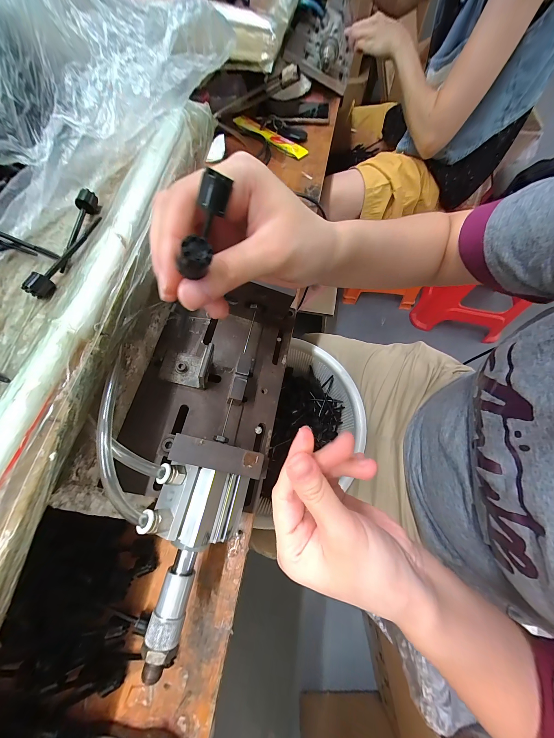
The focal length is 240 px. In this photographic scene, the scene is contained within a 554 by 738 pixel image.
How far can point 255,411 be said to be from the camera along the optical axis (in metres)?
0.28

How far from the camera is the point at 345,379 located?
0.50 m

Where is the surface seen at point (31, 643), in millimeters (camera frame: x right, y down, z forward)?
(-216, 241, 215)

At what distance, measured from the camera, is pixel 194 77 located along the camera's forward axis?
24.5 centimetres

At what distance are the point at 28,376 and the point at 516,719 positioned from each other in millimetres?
391

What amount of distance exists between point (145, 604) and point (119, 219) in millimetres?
346

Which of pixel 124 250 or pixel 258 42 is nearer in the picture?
pixel 124 250

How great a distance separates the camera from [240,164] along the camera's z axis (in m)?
0.13

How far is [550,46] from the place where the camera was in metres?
0.46

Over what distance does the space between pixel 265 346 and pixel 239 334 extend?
3.6cm

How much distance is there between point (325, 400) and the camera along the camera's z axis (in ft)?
1.73

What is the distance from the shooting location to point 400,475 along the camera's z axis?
37.3 centimetres

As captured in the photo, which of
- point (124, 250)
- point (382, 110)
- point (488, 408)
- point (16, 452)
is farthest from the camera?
point (382, 110)

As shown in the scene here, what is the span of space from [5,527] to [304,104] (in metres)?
0.94

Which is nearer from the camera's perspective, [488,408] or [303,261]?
[303,261]

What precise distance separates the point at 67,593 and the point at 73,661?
0.05 metres

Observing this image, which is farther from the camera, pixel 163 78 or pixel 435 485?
pixel 435 485

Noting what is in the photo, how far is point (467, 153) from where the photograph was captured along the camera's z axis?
600 mm

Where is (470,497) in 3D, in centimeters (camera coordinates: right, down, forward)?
(19.9, 13.3, 25.3)

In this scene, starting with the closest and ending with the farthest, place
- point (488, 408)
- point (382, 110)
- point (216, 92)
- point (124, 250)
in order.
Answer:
point (124, 250), point (488, 408), point (216, 92), point (382, 110)

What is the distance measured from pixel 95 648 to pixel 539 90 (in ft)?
3.79

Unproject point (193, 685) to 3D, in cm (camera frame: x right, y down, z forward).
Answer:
(-7.2, 27.5, 21.2)

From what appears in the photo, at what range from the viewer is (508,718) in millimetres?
166
